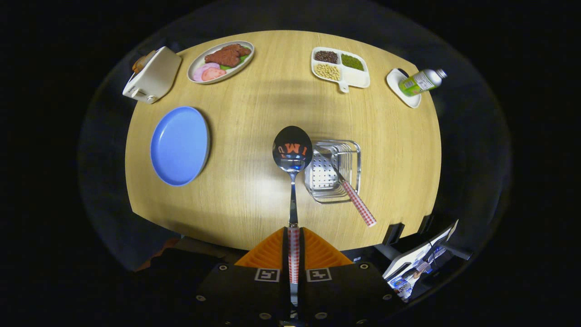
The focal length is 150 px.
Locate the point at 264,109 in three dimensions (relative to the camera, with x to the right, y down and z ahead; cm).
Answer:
(-6.2, -14.3, 28.4)

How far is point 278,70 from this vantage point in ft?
0.906

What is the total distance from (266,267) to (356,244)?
34.3cm

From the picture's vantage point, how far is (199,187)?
295 mm

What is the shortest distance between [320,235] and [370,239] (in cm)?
14.7

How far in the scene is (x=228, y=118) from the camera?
0.283 metres

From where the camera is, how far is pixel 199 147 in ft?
0.906

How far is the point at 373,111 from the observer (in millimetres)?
287

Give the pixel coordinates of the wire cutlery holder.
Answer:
(330,172)

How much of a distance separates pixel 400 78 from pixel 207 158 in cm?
58.9

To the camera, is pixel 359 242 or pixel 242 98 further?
pixel 359 242

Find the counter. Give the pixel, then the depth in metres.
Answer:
(254, 113), 0.284 metres

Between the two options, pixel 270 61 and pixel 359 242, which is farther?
pixel 359 242

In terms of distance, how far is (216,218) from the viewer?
0.997ft

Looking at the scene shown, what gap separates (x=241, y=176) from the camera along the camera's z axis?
295mm

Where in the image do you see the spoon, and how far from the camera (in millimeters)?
[292,150], 134 millimeters

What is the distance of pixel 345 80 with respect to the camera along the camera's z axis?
272mm

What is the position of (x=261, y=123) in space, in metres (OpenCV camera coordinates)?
(-0.067, -0.107, 0.286)

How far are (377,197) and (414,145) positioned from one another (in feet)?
0.637
